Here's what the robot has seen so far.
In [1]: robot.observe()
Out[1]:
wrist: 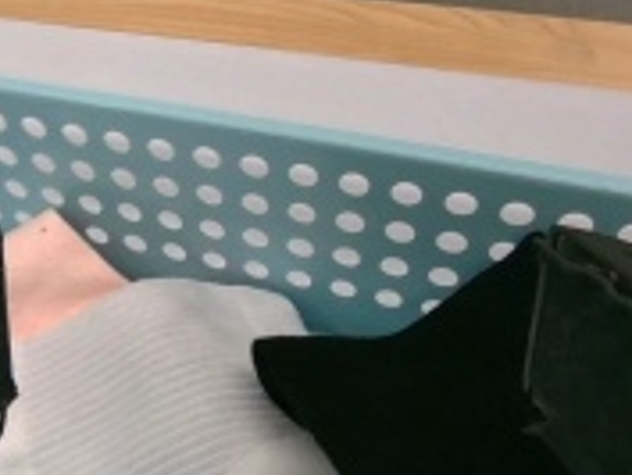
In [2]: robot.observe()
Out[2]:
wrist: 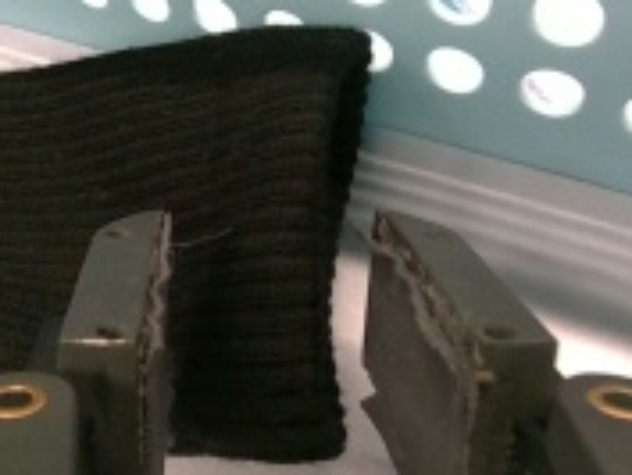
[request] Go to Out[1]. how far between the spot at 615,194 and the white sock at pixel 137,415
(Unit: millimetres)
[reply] 141 mm
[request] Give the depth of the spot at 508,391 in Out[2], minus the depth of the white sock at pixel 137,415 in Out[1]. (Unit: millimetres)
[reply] -143 mm
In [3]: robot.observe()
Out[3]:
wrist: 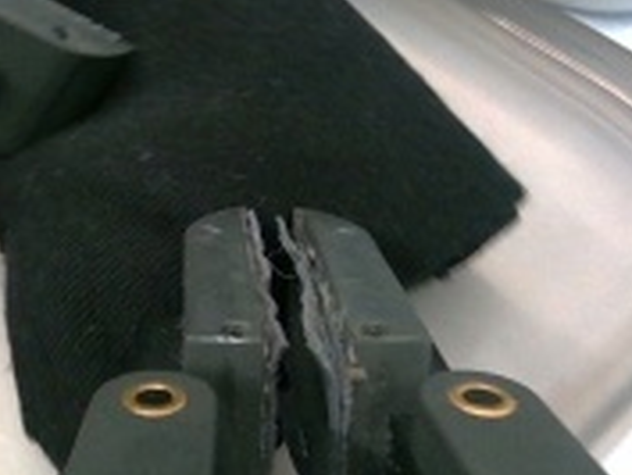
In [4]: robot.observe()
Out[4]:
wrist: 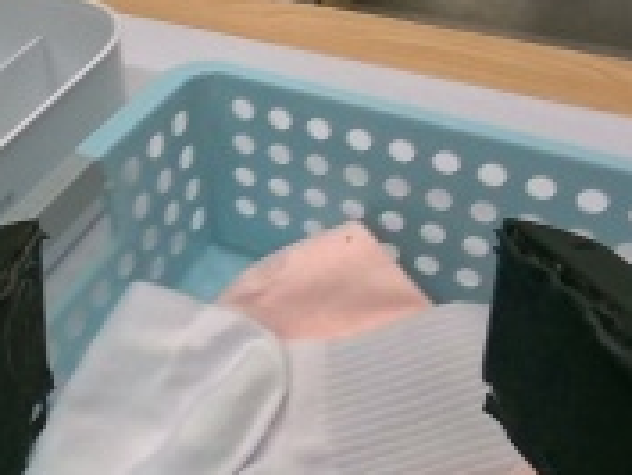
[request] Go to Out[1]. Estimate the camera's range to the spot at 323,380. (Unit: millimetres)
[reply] 199 mm
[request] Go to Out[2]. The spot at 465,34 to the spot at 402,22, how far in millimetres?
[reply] 10 mm
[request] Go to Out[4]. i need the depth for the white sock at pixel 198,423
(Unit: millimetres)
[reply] 244 mm
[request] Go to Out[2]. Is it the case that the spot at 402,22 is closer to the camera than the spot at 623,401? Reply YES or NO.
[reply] NO
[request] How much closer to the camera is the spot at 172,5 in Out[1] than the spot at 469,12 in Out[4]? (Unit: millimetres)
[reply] 1215 mm
